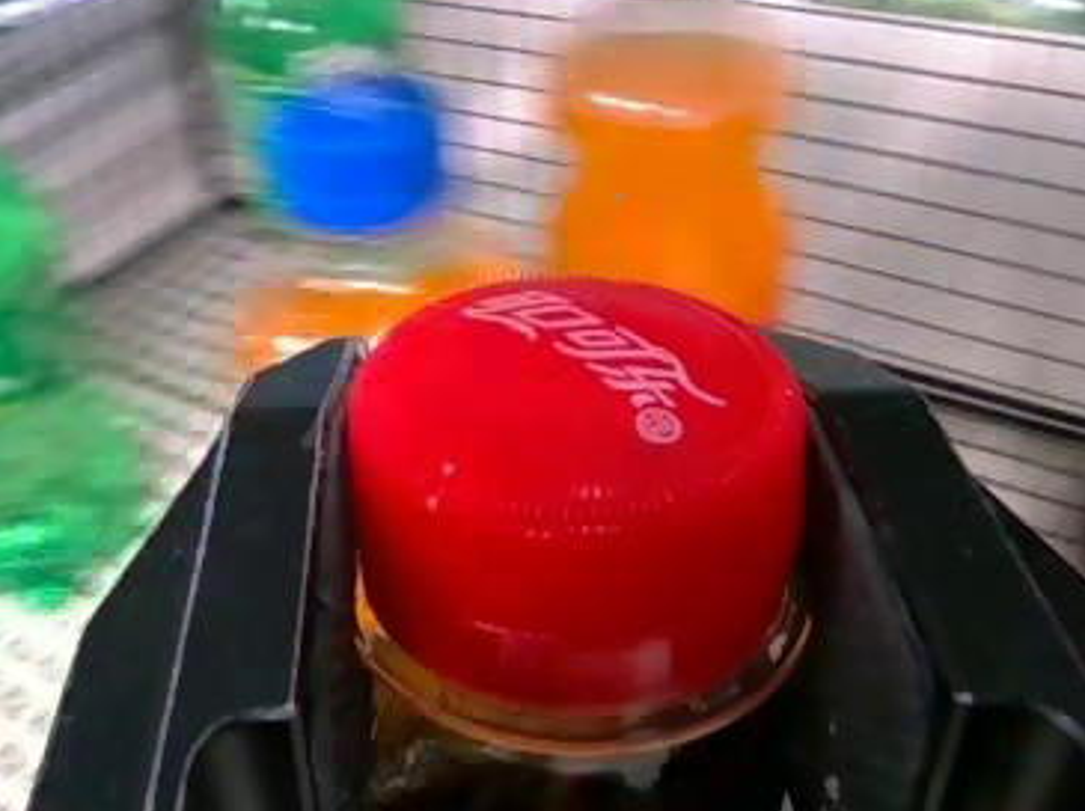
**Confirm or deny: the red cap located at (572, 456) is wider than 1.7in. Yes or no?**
no

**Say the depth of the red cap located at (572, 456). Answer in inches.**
2.8in

